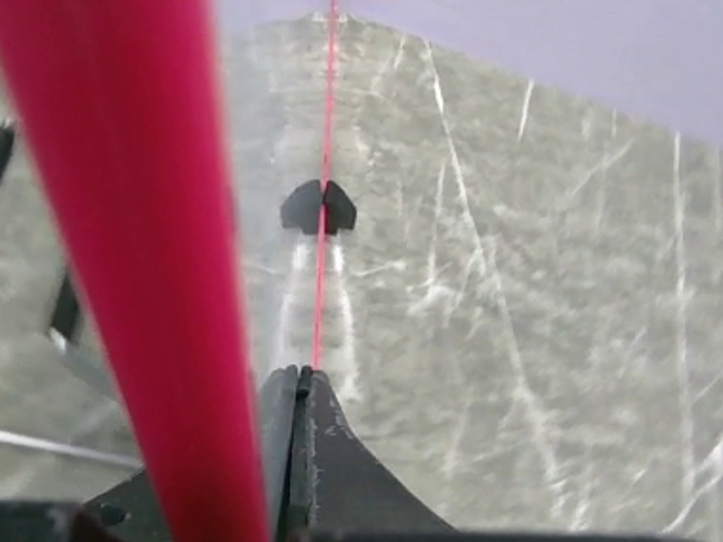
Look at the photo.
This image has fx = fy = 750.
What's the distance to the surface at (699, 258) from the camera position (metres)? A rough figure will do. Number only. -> 0.57
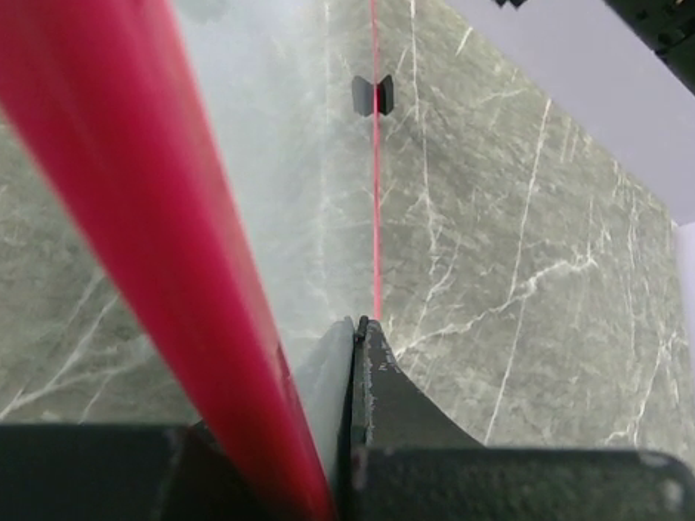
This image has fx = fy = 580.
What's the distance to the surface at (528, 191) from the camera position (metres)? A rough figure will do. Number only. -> 0.61
